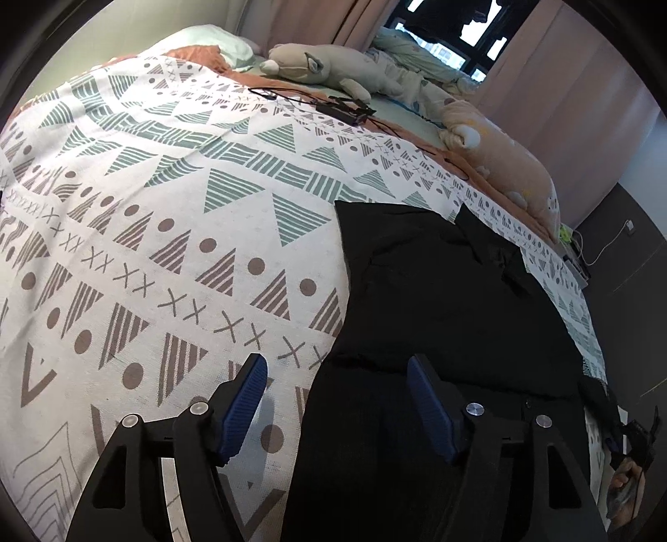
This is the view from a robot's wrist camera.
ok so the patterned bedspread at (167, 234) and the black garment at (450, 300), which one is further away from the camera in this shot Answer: My answer is the black garment.
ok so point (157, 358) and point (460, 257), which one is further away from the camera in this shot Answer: My answer is point (460, 257).
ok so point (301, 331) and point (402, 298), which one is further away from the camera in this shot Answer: My answer is point (402, 298).
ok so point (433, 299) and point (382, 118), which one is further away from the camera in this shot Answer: My answer is point (382, 118).
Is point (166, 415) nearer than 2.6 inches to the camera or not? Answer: no
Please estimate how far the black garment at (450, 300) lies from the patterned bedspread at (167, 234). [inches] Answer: Straight line: 10.5 inches.
